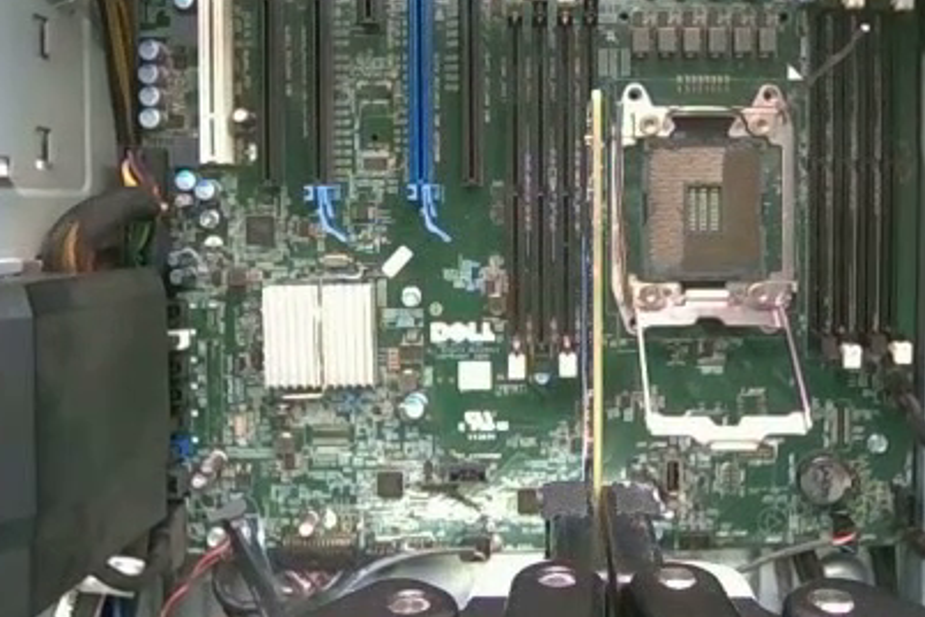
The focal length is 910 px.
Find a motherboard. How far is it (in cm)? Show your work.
Pixel: (534, 132)
Edge pixels: (174, 189), (915, 178)
Size in pixels = sqrt((915 - 174)**2 + (189 - 178)**2) = 741 px
True size ~ 30.5 cm
Depth = focal length * true size / size in pixels = 910 * 30.5 / 741 = 37.5 cm
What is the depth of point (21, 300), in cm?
25.5
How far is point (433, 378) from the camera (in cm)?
37.7
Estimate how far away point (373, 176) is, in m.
0.37
